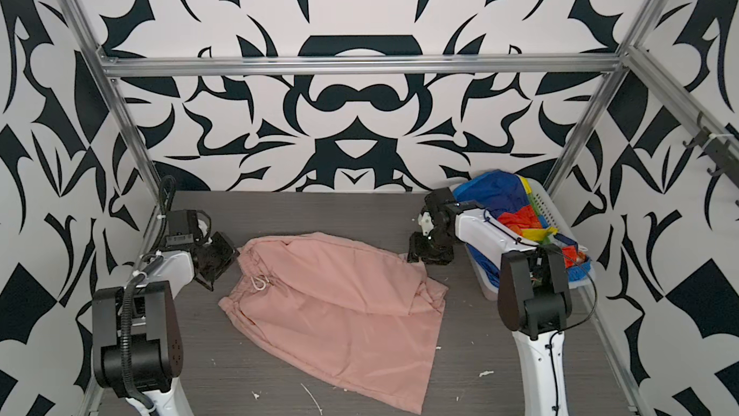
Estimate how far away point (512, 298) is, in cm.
62.9
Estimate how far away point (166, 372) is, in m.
0.513
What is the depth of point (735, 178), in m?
0.670
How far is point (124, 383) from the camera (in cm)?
46.1
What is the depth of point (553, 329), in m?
0.641
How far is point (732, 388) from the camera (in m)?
0.703
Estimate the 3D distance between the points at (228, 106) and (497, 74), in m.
0.681
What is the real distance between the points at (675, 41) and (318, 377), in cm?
100.8
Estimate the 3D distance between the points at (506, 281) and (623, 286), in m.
0.523
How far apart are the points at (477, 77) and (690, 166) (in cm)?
47.9
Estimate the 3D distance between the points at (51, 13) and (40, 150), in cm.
28.4
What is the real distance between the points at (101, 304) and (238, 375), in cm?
44.2
